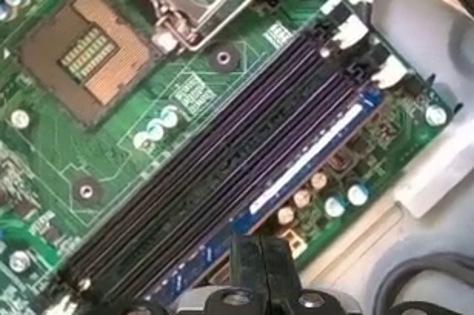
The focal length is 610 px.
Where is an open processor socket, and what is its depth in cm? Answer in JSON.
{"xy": [96, 51], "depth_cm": 23.3}
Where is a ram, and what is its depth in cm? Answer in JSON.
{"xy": [267, 194], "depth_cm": 21.5}
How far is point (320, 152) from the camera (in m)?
0.208
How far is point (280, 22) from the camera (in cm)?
23.4
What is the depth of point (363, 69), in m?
0.220
